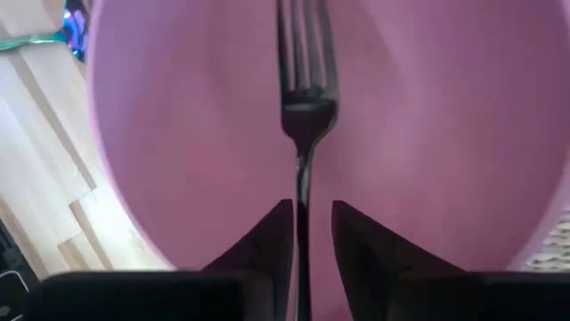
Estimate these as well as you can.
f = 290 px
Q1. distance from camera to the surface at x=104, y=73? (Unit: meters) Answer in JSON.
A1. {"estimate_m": 0.109}

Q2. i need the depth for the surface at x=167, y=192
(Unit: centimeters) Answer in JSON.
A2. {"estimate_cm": 13.4}

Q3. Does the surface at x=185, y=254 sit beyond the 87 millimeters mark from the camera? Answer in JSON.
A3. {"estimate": true}

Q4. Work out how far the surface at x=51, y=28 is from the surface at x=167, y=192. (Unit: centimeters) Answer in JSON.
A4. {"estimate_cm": 17.3}

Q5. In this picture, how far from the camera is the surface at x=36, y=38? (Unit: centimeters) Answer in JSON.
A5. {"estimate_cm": 21.2}

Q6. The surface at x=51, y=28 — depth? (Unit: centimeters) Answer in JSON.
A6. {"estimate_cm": 20.5}

